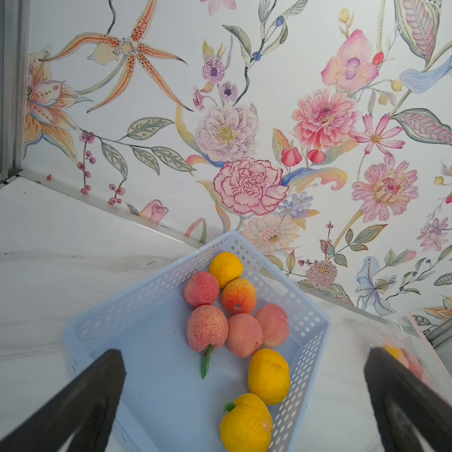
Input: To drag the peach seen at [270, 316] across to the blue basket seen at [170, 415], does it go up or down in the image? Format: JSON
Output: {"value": "down"}
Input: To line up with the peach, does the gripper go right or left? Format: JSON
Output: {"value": "right"}
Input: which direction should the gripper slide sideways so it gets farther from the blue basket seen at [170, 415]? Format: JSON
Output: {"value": "right"}
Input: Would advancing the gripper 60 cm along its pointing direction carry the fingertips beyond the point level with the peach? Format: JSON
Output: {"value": true}
